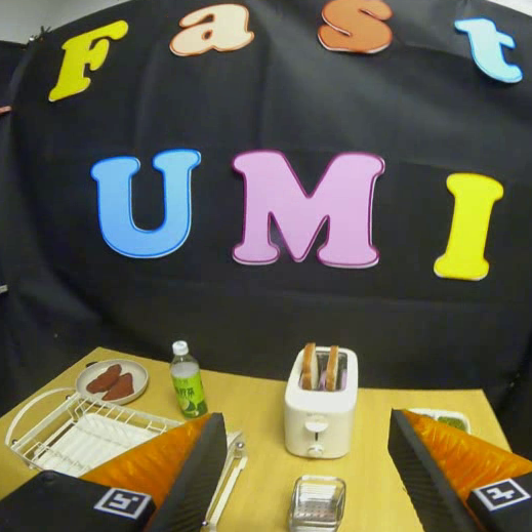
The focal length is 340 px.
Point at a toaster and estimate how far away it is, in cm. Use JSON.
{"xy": [320, 411], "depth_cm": 48.8}
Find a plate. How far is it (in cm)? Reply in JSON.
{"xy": [96, 367], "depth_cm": 73.4}
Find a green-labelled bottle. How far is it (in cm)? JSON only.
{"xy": [188, 382], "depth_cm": 58.3}
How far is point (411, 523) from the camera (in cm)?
36.9
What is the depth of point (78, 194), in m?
0.759
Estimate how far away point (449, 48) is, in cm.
59.4
